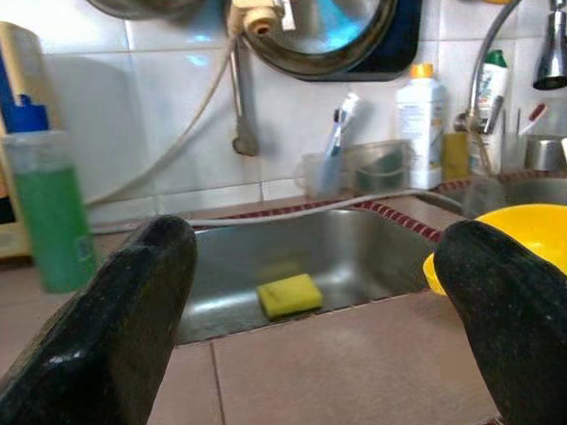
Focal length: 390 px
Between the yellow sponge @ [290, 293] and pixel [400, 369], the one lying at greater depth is the yellow sponge @ [290, 293].
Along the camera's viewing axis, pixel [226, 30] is 24.9 inches out.
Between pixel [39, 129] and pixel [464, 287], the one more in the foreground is pixel [464, 287].
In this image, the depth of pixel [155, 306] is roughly 3.0 inches.
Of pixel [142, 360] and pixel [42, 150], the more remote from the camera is pixel [42, 150].
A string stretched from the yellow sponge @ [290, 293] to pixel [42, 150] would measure 16.3 inches.
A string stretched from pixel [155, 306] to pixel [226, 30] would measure 25.4 inches.
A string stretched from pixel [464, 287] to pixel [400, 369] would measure 8.3 inches.
